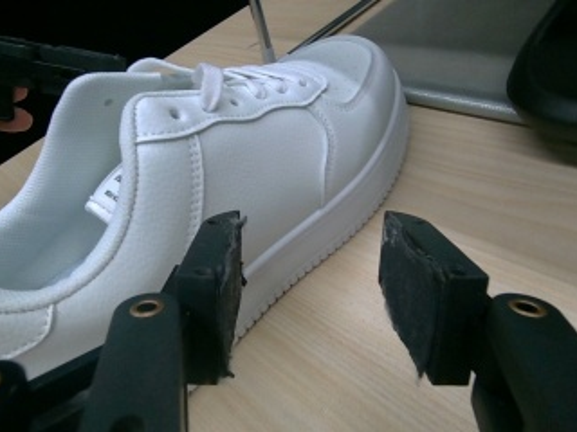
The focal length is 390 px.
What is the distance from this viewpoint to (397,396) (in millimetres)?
150

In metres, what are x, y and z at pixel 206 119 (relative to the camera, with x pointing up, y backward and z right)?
(0.035, -0.143, -0.030)

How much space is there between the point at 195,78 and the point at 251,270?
0.08 m

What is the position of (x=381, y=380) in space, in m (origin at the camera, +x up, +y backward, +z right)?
(-0.065, -0.156, 0.037)

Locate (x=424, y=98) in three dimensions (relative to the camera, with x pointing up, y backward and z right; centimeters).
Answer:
(8.1, -26.9, 9.3)

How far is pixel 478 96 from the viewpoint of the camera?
9.94 inches

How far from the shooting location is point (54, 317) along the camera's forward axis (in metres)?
0.11

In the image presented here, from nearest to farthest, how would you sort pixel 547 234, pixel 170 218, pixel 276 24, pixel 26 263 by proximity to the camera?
pixel 170 218
pixel 26 263
pixel 547 234
pixel 276 24

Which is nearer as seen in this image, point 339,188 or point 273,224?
point 273,224

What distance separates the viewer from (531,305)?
0.07 meters

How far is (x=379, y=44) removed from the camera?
1.130ft

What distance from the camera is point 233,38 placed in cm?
46.2

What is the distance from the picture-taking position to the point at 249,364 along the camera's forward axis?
6.81 inches

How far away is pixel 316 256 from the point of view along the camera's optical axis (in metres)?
0.20

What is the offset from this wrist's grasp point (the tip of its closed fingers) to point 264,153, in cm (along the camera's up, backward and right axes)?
(3.2, -4.6, -1.5)

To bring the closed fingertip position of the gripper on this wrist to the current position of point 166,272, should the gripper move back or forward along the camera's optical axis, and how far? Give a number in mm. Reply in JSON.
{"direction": "forward", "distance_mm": 18}

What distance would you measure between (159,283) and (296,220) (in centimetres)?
6.9

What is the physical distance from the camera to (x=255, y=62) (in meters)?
0.40

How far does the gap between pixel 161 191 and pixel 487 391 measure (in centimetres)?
10.4

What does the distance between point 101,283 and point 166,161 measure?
0.04m

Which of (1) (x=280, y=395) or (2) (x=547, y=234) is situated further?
(2) (x=547, y=234)

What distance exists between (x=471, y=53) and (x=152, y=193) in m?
0.28

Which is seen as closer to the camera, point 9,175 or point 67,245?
point 67,245

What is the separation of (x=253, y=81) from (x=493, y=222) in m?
0.13

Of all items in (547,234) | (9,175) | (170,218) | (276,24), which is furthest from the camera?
(276,24)

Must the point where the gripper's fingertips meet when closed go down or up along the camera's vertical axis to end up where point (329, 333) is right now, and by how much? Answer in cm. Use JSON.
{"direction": "down", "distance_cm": 4.6}

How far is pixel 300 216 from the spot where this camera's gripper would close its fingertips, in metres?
0.06
